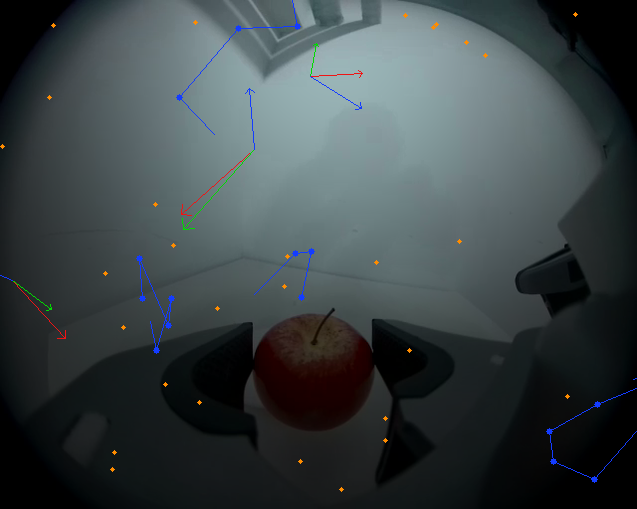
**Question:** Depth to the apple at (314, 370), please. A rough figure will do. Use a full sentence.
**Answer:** The apple at (314, 370) lies at roughly 7 cm from the camera.

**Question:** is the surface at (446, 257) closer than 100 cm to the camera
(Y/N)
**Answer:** Y

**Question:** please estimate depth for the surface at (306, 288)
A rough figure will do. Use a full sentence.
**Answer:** The camera sees the surface at (306, 288) at a depth of 37 cm.

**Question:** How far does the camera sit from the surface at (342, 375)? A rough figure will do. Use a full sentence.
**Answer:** In camera coordinates, the surface at (342, 375) has a depth of 7 cm.

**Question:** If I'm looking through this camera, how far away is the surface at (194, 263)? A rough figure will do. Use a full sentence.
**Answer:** From where the picture was taken, the surface at (194, 263) is about 36 cm away.

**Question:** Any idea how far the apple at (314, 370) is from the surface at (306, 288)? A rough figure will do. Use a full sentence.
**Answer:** From the apple at (314, 370) to the surface at (306, 288) it is 30 cm.

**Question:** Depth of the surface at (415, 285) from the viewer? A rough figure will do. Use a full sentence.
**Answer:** The surface at (415, 285) sits 44 cm from the camera.

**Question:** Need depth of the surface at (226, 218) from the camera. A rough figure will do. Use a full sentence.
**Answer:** The surface at (226, 218) appears at a camera distance of 46 cm.

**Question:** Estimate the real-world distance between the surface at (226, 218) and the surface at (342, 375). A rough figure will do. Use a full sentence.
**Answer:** From the surface at (226, 218) to the surface at (342, 375) it is 54 cm.

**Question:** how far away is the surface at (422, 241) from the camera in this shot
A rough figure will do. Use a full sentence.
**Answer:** Looking through the camera, the surface at (422, 241) is about 42 cm away.

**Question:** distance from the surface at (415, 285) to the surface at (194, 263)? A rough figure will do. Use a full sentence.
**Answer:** A string stretched from the surface at (415, 285) to the surface at (194, 263) would measure 69 cm.

